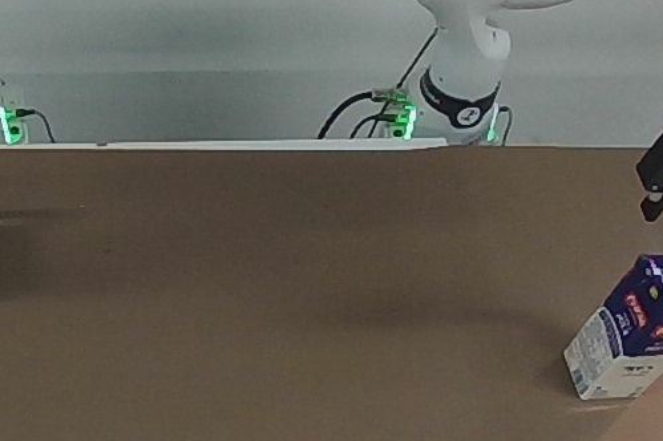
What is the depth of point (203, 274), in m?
1.107
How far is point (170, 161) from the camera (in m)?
1.238
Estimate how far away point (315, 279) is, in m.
1.105
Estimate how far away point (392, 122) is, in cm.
144.2
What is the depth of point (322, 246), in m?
1.140
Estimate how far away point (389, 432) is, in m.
0.972
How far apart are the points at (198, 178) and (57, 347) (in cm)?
34.6
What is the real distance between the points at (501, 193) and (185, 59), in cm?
91.6
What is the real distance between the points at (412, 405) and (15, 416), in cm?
48.1
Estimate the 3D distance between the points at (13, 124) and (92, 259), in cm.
40.4
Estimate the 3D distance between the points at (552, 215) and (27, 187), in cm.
76.3
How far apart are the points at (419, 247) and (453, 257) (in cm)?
4.9
